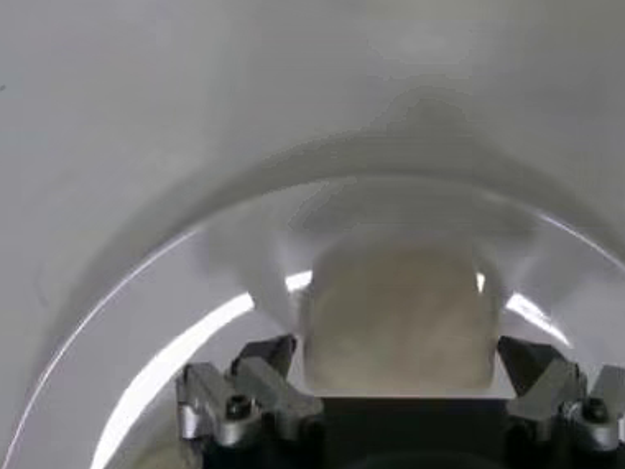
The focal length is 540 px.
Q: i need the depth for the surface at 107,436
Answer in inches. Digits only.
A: 9.5
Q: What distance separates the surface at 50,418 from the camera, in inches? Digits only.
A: 9.2
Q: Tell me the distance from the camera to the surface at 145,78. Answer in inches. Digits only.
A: 9.8
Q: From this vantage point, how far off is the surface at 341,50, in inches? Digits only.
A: 9.5
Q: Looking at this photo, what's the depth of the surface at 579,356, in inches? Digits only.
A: 8.9
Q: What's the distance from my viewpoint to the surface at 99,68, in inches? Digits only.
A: 9.9
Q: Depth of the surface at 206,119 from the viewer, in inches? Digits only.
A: 9.8
